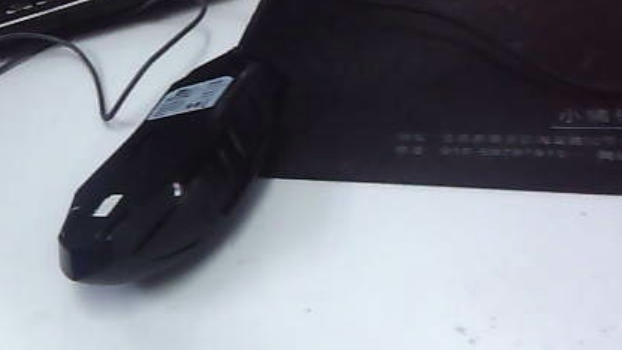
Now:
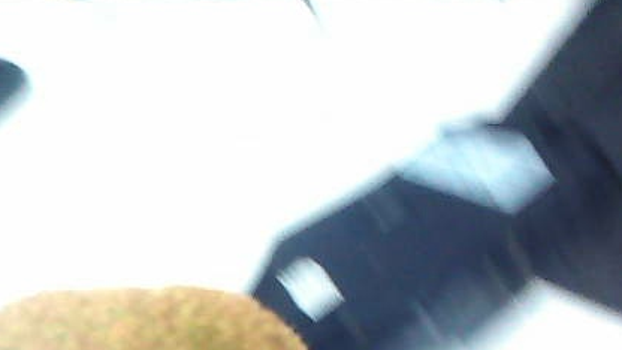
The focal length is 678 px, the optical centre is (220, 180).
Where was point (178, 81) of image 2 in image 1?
out of view
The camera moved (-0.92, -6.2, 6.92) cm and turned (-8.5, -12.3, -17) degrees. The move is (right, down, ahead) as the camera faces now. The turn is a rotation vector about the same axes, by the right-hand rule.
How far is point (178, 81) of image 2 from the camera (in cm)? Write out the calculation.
In image 1: out of view, so can't triangulate
Depth ~ 31.3 cm
